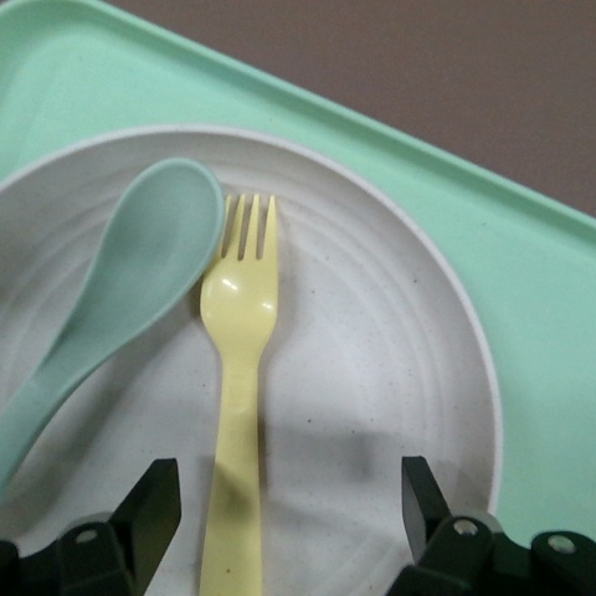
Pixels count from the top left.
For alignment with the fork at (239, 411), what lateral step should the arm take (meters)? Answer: Relative to the jaws, the side-to-side position of the fork at (239, 411) is 0.017 m to the left.
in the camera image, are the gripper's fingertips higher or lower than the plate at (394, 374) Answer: The gripper's fingertips are lower in the camera image.
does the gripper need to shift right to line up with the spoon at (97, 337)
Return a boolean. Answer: false
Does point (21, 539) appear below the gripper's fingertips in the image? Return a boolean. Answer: True.
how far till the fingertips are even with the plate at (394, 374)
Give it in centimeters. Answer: Looking down the gripper's axis, the fingertips are behind the plate at (394, 374) by 1.1 cm.
